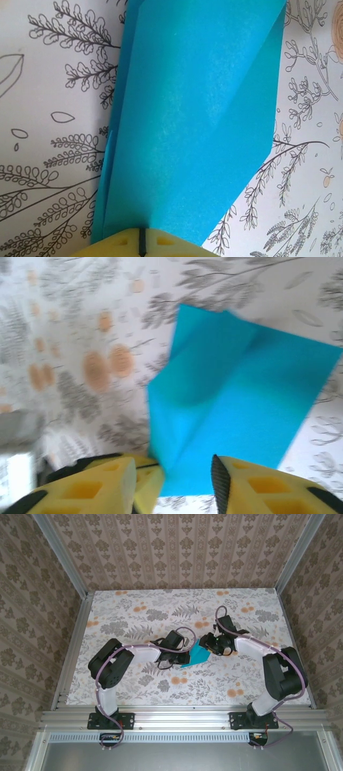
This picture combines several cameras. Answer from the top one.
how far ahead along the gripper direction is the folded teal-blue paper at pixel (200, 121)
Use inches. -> About 0.8 in, forward only.
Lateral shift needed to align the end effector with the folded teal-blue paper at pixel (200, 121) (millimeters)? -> Estimate: 22 mm right.
